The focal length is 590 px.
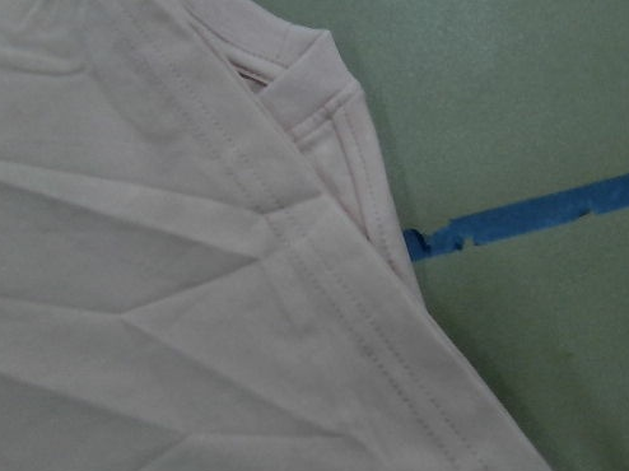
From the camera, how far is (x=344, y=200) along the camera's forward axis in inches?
7.08

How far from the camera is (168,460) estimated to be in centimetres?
17.3

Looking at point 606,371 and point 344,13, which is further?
point 344,13

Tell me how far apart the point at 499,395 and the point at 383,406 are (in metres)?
0.034

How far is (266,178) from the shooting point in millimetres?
180

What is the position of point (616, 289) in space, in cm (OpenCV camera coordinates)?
(9.0, 1.6, 17.2)

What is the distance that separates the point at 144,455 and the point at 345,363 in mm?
63

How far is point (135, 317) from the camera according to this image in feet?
0.589

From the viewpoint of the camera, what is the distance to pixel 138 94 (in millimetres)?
188

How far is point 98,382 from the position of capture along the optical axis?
177 millimetres

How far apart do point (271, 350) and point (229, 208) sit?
45 millimetres

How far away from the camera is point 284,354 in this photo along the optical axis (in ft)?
0.569

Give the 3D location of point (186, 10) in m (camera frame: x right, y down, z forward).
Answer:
(-0.042, -0.074, 0.192)

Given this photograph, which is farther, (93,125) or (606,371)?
(93,125)

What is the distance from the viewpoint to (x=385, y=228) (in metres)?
0.177

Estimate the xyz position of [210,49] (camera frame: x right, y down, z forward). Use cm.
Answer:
(-3.3, -6.0, 18.8)

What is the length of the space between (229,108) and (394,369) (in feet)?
0.306

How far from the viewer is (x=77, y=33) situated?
7.61 inches

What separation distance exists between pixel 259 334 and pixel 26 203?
84mm

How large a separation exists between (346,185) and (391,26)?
5.7 centimetres
